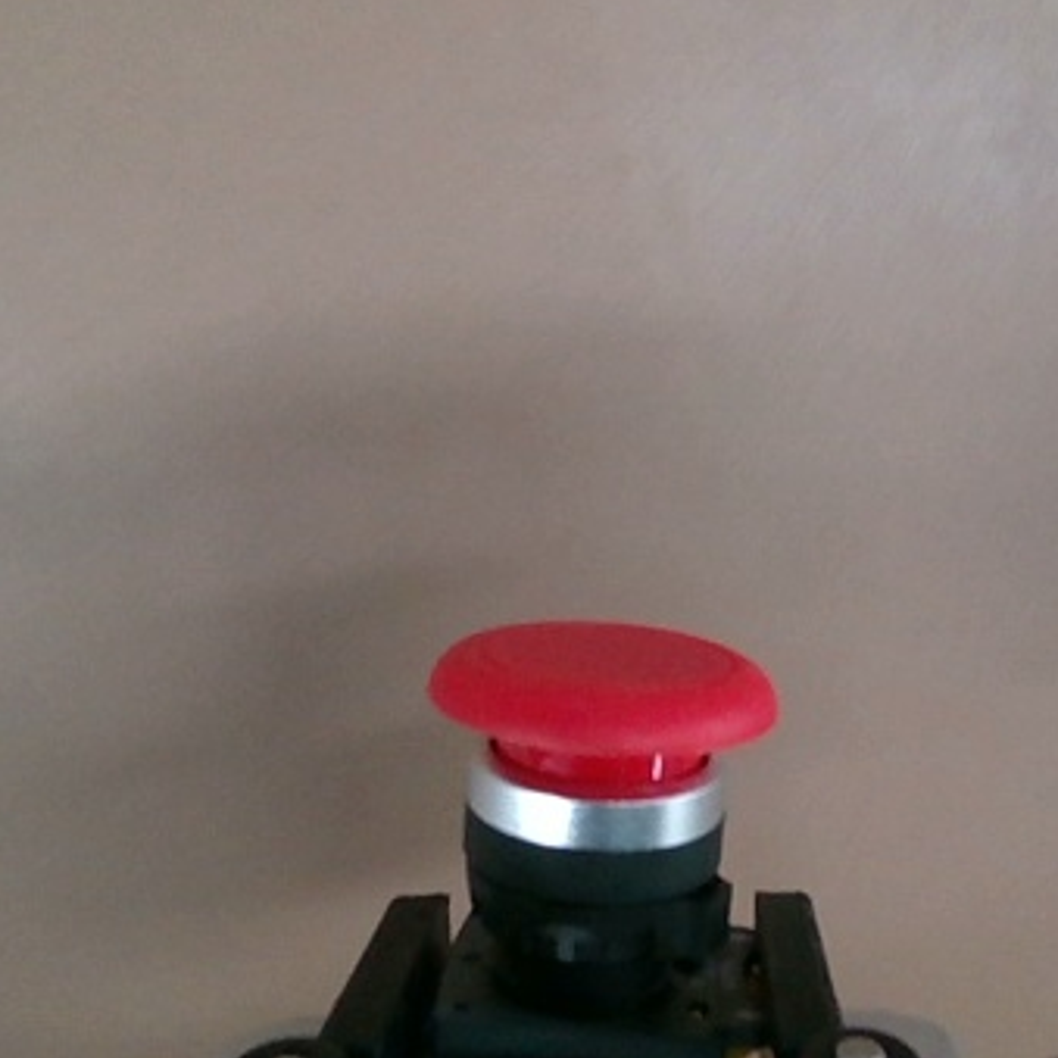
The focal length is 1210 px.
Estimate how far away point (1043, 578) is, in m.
0.319
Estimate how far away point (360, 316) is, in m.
0.298
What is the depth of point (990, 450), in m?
0.311
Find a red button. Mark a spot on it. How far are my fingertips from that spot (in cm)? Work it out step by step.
Where the fingertips would meet: at (598, 956), depth ~ 16.4 cm
Red button: at (591, 706), depth ~ 12.5 cm
Ahead = object depth - fingertip depth = 12.5 - 16.4 = -3.9 cm
Right of the fingertips ~ 0.2 cm
Down from the fingertips ~ -4.0 cm
Straight-line distance = sqrt(ahead**2 + right**2 + down**2) = sqrt((-3.9)**2 + 0.2**2 + (-4.0)**2) = 5.6 cm
